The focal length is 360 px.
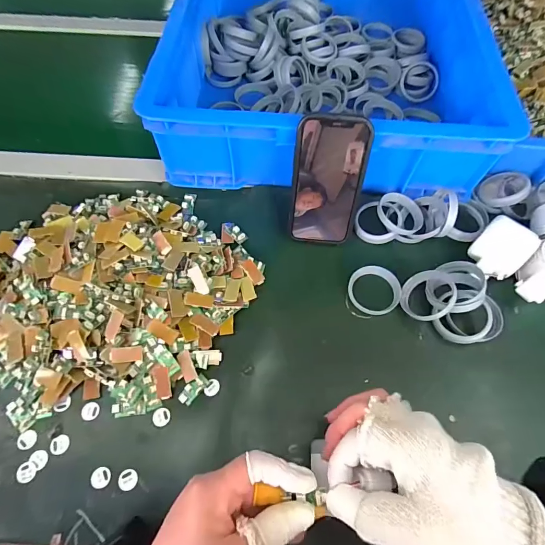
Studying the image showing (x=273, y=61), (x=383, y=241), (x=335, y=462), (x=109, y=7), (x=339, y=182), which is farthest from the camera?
(x=109, y=7)

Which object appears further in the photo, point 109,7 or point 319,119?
point 109,7

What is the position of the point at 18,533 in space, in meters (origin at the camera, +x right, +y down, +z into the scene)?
(-0.219, 0.225, 0.307)

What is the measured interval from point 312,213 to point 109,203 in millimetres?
270

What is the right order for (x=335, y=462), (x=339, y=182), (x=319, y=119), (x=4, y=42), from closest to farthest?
1. (x=335, y=462)
2. (x=319, y=119)
3. (x=339, y=182)
4. (x=4, y=42)

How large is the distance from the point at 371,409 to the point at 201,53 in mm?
564

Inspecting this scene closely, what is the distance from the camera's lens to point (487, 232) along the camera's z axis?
0.413 meters

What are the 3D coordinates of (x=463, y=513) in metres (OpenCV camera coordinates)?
(0.115, 0.144, 0.214)

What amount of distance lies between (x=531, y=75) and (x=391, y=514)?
0.658 meters

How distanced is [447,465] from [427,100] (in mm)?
545

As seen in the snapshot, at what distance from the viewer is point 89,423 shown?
0.350 m

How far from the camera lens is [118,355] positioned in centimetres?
35.9

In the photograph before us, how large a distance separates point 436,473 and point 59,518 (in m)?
0.313

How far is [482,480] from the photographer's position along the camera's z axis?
0.735 ft

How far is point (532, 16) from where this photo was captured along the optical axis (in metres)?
0.608

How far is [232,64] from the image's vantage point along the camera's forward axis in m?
0.575

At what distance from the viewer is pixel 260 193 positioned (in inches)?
19.02

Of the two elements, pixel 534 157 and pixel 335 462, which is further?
pixel 534 157

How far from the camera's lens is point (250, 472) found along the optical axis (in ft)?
0.804

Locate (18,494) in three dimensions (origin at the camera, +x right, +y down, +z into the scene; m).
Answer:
(-0.229, 0.199, 0.321)

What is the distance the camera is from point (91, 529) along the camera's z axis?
0.308m

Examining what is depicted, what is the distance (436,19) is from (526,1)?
0.179 metres
